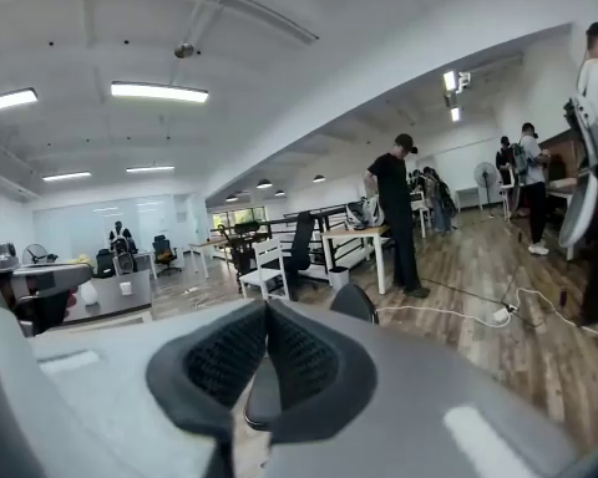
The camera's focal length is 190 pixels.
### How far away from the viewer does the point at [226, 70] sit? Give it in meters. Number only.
2.182

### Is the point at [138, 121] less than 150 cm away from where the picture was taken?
No

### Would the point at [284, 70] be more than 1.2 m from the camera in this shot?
Yes

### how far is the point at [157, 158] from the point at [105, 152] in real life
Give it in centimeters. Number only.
160.8

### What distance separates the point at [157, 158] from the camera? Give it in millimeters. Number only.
4407

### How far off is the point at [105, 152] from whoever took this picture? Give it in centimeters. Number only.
317.4

